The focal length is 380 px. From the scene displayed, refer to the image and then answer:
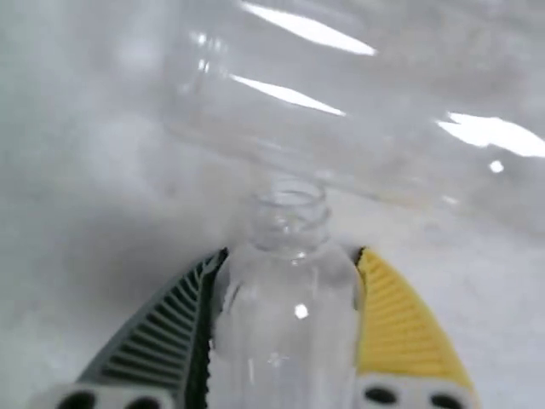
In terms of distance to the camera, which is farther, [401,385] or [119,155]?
[119,155]

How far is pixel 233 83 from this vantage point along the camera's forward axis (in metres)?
0.105

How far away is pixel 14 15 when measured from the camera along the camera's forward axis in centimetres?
9.7

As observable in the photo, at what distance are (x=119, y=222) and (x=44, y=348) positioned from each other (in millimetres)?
59

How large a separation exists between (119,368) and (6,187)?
2.81 inches

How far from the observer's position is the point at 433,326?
9.4 cm

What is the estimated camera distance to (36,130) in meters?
0.109

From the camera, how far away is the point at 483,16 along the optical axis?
98mm

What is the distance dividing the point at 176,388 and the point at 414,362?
50 mm

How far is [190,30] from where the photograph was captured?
100mm

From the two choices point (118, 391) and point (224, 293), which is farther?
point (224, 293)

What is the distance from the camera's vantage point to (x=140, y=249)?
0.123 m

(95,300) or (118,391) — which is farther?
(95,300)

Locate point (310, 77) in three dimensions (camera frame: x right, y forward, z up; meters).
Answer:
(0.010, 0.105, 0.035)

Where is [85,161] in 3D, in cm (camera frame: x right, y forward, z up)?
(-5.5, 11.3, 1.3)

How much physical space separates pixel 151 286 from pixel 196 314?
3.5 cm

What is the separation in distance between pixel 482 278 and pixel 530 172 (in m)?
0.038

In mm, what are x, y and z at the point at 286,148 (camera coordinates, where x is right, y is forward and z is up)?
(4, 113, 17)

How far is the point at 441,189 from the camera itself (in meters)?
0.118

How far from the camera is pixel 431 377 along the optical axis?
0.258 ft
